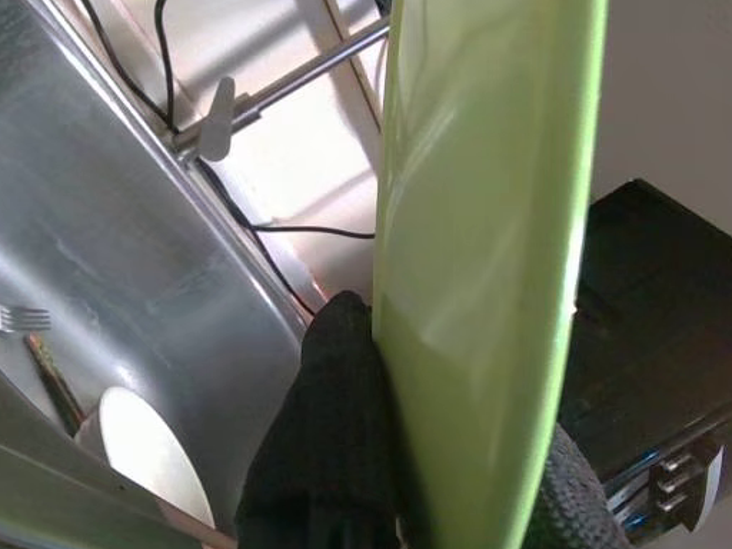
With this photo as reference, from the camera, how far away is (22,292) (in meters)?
0.478

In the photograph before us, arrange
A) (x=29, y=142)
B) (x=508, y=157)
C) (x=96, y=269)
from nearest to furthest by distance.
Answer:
(x=508, y=157), (x=29, y=142), (x=96, y=269)

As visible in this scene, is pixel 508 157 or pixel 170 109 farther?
pixel 170 109

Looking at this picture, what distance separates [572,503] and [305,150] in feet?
2.097

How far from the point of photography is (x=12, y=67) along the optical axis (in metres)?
0.389

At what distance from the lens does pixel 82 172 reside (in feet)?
1.510

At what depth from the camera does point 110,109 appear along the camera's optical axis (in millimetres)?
445

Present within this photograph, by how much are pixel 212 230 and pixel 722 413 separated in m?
0.514

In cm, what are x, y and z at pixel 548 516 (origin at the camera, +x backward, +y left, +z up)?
(-6.3, -2.0, -2.6)

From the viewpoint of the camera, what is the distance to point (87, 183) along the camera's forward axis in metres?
0.468

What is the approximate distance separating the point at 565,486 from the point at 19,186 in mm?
489

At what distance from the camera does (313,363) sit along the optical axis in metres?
0.073

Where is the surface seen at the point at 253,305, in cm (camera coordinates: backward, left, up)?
(-61.2, 12.1, -3.4)

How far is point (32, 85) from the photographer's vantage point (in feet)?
1.326

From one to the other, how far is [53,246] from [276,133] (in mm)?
268

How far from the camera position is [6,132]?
1.359ft

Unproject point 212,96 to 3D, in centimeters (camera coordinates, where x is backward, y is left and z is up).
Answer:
(-58.8, 15.9, 18.3)

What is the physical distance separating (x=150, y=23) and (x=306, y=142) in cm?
20.7

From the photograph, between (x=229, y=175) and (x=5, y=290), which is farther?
(x=229, y=175)

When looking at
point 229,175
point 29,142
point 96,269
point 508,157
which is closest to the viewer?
point 508,157

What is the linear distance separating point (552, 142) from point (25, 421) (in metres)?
0.139

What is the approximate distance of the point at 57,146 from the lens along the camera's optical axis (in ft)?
1.442
